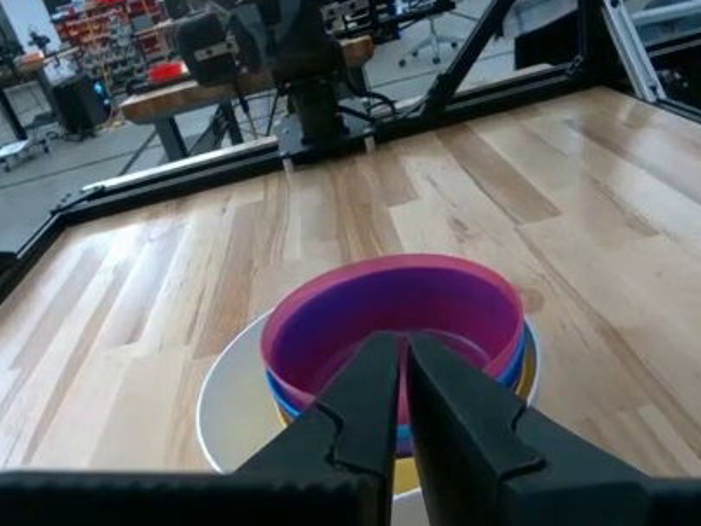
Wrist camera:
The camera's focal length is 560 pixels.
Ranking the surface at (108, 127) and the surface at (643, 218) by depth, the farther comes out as the surface at (108, 127).
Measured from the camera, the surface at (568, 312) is 353 mm away.
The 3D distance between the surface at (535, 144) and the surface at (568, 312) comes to 324 mm.
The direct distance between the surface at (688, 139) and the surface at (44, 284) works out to 708 mm.
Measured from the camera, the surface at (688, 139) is 530 mm away.
